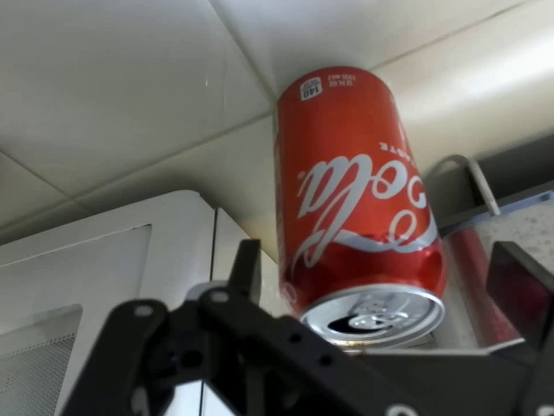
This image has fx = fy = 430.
Of the spot at (87,180) and the spot at (255,259), the camera is farther from the spot at (87,180).
Relative to the camera, the spot at (160,344) sits at a depth of 104mm.
From the lens, the spot at (115,58) is about 203mm away.
The camera's distance to the spot at (363,278) comes out to 138mm.
The estimated depth of the spot at (421,274) from the camera is 141mm.
In camera coordinates, the spot at (281,154) has a depth of 192mm.
The spot at (255,259) and the spot at (115,58) are 128mm apart.
